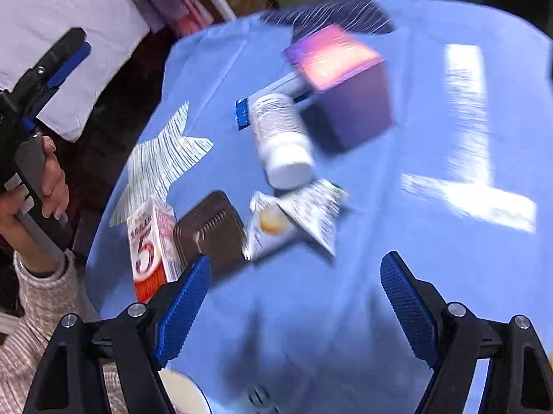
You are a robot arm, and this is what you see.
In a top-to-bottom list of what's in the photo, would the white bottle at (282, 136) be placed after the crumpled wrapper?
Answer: No
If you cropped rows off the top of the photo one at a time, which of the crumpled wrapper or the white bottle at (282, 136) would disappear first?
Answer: The white bottle
